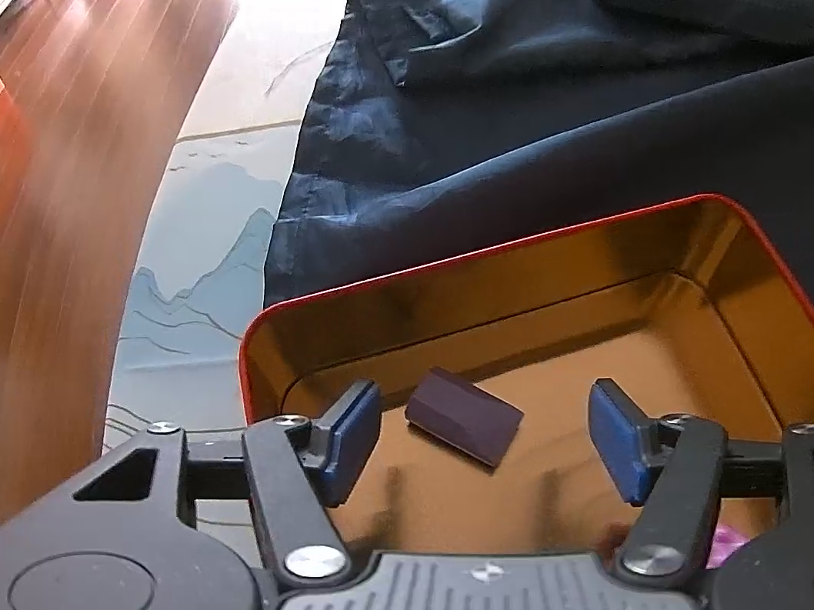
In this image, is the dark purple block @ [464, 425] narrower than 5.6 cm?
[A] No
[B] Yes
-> B
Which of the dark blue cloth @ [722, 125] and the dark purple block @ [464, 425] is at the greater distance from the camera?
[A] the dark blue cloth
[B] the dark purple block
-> A
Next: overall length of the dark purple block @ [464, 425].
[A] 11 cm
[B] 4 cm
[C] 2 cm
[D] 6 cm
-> B
